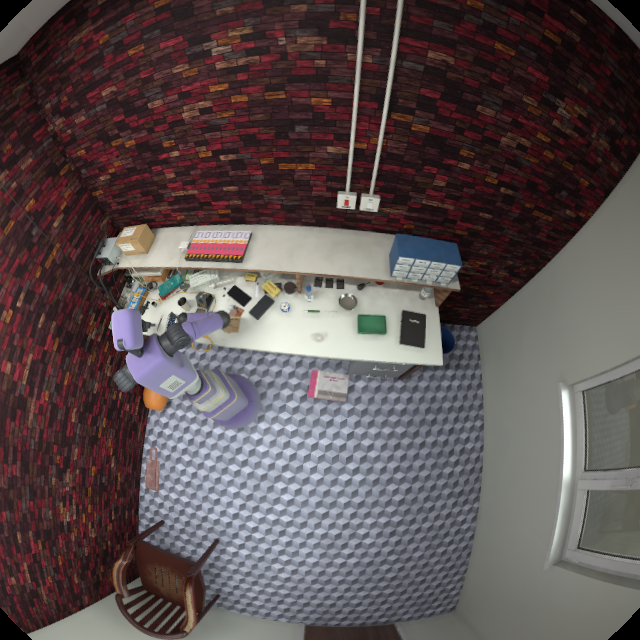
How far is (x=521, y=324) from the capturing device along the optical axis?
1541 mm

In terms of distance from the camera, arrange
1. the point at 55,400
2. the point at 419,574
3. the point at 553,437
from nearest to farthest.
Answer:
the point at 55,400 → the point at 553,437 → the point at 419,574

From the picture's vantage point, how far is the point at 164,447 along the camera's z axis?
5.786 feet

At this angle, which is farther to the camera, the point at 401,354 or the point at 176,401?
the point at 176,401

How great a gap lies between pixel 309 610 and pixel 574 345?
9.064 feet

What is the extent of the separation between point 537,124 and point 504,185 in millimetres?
358

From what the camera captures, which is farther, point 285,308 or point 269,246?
point 285,308

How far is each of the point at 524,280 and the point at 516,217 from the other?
687 mm

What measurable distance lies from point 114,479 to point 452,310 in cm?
311.2

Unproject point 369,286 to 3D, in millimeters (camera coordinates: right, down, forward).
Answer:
(295, -200, 1520)

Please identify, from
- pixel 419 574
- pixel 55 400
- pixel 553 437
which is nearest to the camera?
pixel 55 400

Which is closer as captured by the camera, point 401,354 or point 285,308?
point 401,354

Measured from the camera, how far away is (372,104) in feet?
2.277

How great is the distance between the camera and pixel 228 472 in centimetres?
171.6

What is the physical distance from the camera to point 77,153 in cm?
75.1

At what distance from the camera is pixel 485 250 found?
1.297 metres

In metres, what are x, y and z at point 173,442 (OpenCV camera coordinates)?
(-1.244, 1.040, 1.789)

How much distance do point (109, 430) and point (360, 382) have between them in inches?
80.00

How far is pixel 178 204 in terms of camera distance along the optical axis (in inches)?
47.46

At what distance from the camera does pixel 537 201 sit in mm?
880

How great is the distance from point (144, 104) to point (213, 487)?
97.06 inches

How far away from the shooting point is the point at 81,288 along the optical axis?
1.119 metres

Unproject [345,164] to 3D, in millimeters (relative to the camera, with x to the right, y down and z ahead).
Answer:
(108, -661, 964)
